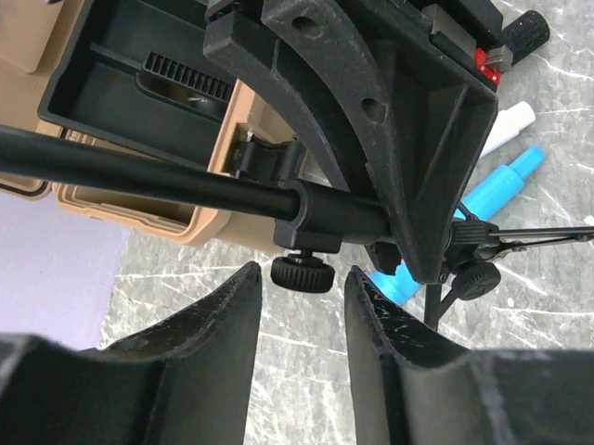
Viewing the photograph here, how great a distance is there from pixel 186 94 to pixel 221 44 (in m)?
0.405

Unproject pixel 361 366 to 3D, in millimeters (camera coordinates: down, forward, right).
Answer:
(33, 91, 15)

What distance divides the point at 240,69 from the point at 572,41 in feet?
1.432

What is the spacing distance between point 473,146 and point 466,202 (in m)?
0.254

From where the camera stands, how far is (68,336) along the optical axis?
60.5cm

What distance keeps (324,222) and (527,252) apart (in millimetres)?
331

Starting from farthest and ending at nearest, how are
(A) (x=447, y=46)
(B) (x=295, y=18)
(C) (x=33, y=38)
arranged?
(C) (x=33, y=38) → (A) (x=447, y=46) → (B) (x=295, y=18)

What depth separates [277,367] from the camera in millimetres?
480

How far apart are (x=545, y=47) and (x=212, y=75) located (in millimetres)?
390

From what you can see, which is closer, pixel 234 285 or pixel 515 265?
pixel 234 285

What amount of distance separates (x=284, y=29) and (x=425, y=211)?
3.35 inches

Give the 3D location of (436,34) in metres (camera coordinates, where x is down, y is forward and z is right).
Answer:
(-0.061, 0.127, 0.045)

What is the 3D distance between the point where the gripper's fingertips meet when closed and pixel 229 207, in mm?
47

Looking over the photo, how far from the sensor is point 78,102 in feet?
1.524

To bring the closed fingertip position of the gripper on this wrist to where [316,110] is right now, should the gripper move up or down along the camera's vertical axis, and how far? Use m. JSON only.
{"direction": "up", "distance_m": 0.059}

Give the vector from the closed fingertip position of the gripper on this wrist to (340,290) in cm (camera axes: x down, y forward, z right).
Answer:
(6.1, 31.6, 4.8)

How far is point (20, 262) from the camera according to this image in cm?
54.6

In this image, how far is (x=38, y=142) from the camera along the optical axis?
0.086m

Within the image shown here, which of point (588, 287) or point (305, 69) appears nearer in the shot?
point (305, 69)

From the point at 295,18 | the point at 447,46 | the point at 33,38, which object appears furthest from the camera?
the point at 33,38

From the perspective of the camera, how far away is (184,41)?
1.693 ft

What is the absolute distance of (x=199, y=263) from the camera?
0.580 meters

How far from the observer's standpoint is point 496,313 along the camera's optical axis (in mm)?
380

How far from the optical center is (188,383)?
6.6 cm

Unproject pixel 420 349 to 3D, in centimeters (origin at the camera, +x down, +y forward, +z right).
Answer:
(2.4, 7.2, 2.3)

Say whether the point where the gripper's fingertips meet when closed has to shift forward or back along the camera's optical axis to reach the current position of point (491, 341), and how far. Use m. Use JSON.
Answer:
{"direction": "forward", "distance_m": 0.226}
